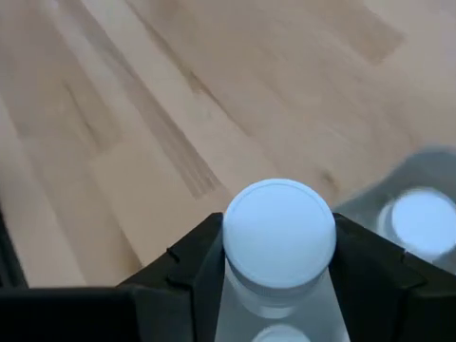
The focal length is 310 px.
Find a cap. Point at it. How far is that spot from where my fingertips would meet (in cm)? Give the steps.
Where the fingertips would meet: at (273, 224), depth ≈ 10.9 cm
Cap: at (278, 221), depth ≈ 9.3 cm
Forward = object depth - fingertip depth = 9.3 - 10.9 = -1.6 cm
Right of the fingertips ≈ 0.0 cm
Down from the fingertips ≈ -0.3 cm
Total distance = √(forward² + right² + down²) = √((-1.6)² + 0.0² + (-0.3)²) = 1.6 cm
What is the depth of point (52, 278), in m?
0.25
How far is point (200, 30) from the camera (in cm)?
34.5
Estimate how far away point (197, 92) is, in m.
0.31
